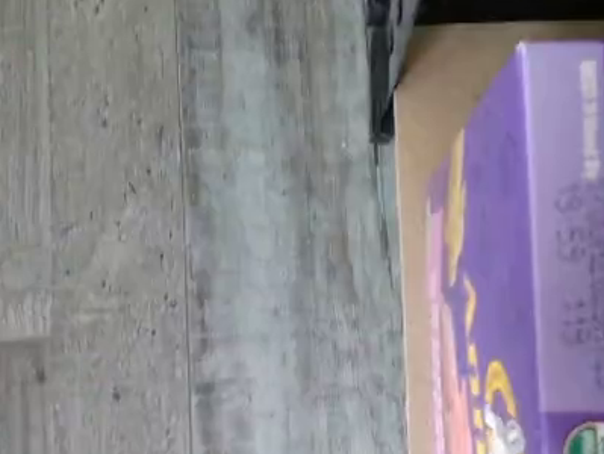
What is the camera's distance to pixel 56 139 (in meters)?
0.415

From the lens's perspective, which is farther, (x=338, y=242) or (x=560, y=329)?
(x=338, y=242)

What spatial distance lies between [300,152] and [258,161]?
0.064 ft

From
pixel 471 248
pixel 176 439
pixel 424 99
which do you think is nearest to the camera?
pixel 471 248

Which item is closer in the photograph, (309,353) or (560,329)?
(560,329)

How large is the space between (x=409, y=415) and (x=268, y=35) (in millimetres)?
186

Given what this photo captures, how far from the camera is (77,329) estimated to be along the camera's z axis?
1.332 ft

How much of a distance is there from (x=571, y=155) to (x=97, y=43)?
320 millimetres

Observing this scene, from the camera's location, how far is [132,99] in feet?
1.366

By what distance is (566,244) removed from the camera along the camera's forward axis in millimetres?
135

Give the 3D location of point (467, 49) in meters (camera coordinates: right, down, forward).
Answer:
(0.062, -0.067, 0.342)

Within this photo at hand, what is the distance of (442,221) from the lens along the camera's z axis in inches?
9.94

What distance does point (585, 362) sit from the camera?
0.435 ft

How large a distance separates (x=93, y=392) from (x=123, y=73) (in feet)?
0.461

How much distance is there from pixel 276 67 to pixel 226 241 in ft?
0.270

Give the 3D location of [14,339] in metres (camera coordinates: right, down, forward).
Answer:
(-0.122, 0.048, 0.406)

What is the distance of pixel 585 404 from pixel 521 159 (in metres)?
0.039

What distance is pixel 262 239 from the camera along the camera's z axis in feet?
1.344

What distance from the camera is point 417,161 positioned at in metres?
0.338

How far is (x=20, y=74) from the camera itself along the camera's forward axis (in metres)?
0.418

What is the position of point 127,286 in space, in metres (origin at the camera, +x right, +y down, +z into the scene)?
(-0.075, 0.026, 0.408)

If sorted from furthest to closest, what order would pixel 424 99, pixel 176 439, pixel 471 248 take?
1. pixel 176 439
2. pixel 424 99
3. pixel 471 248

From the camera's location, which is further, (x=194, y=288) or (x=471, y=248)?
(x=194, y=288)
